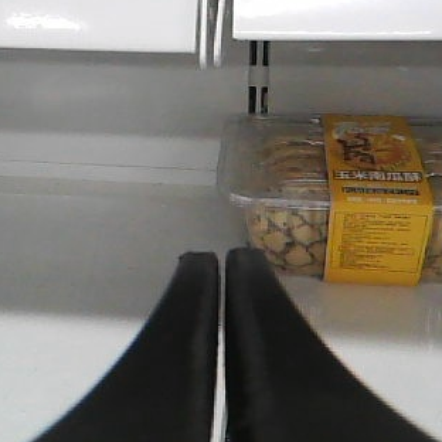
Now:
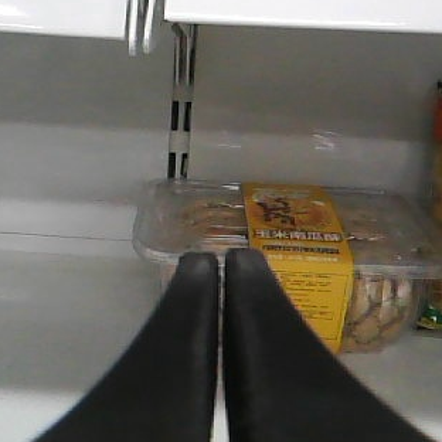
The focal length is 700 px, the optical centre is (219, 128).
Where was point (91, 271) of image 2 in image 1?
[180, 201]
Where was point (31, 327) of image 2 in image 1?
[129, 258]
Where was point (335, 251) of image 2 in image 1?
[414, 192]
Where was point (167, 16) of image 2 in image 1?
[236, 34]
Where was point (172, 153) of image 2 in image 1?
[252, 87]
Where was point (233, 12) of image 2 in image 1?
[300, 28]
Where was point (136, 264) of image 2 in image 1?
[222, 193]
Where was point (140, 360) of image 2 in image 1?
on the gripper
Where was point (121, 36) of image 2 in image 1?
[192, 51]
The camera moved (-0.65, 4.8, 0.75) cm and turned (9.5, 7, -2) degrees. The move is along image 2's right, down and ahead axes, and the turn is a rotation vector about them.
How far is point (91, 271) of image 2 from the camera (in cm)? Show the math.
Same point in image 1: (180, 201)
Lens distortion: small
Without the rotation = (180, 201) rotated by (-9.5, -7, 2) degrees = (86, 321)
Shift in y = 321 − 271 = 50 px
Pixels from centre = 321 − 128 = 193 px
Depth = (focal length × move down − pixels from centre × move ahead) / shift = (700 × 4.8 − 193 × 0.75) / 50 = (3360 − 144.75) / 50 = 3215.25 / 50 = 64.3 cm
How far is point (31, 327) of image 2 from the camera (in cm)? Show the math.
Same point in image 1: (129, 258)
Lens distortion: small
Without the rotation = (129, 258) rotated by (-9.5, -7, 2) degrees = (27, 383)
Shift in y = 383 − 327 = 56 px
Pixels from centre = 383 − 128 = 255 px
Depth = (focal length × move down − pixels from centre × move ahead) / shift = (700 × 4.8 − 255 × 0.75) / 56 = (3360 − 191.25) / 56 = 3168.75 / 56 = 56.6 cm
